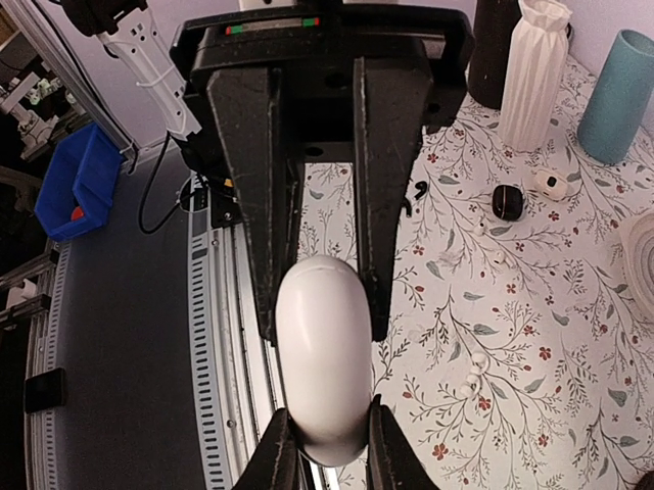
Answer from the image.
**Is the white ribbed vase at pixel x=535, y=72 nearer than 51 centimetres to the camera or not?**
yes

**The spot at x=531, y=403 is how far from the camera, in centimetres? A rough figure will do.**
32 centimetres

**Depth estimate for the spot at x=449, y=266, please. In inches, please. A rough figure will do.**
17 inches

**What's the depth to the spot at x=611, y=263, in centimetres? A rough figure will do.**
37 centimetres

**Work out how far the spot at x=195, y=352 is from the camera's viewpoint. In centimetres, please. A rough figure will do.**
45 centimetres

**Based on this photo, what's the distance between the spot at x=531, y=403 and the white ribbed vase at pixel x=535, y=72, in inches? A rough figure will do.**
16 inches

